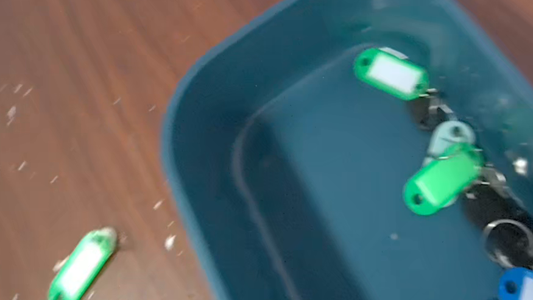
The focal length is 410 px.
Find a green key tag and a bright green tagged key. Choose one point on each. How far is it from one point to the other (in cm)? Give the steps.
Green key tag: at (89, 257), depth: about 25.8 cm
Bright green tagged key: at (451, 173), depth: about 23.5 cm
Offset in the image plane: about 22.6 cm
Depth offset = 25.8 - 23.5 = 2.3 cm
Distance = sqrt(offset in the image plane^2 + depth offset^2) = sqrt(22.6^2 + 2.3^2) = 22.7 cm
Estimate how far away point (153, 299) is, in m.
0.249
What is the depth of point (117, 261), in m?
0.261
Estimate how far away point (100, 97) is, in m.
0.307
